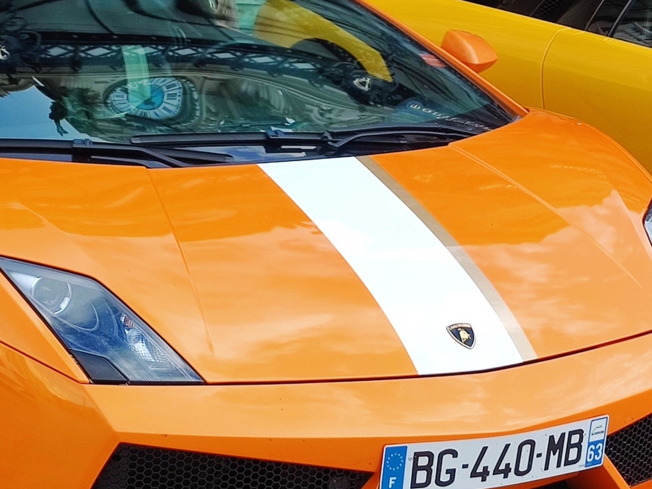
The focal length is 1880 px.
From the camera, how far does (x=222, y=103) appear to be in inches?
173

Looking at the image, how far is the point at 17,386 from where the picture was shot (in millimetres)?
3497

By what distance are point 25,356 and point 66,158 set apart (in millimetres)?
688

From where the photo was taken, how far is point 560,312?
3821 mm

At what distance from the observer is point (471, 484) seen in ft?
11.7

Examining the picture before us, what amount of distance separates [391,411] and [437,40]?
11.2 ft

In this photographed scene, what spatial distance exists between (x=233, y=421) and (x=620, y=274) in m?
1.00

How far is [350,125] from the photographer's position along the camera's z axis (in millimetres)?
4418

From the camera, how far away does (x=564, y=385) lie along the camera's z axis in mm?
3671

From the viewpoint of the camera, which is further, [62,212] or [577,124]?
[577,124]

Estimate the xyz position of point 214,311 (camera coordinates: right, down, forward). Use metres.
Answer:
(-0.21, 0.13, 3.60)

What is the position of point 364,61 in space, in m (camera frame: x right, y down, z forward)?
(0.10, -0.46, 4.78)

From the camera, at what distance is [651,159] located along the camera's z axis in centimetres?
617

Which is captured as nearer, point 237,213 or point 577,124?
point 237,213

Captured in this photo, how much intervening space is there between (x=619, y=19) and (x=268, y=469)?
3.35m

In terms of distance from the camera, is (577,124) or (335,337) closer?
(335,337)

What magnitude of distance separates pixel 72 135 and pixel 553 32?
2819 mm

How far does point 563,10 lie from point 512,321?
10.1 feet

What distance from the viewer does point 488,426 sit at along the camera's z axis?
3538 mm

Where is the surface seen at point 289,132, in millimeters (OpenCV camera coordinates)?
(-83, -257, 4302)

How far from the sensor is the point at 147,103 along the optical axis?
4.32m
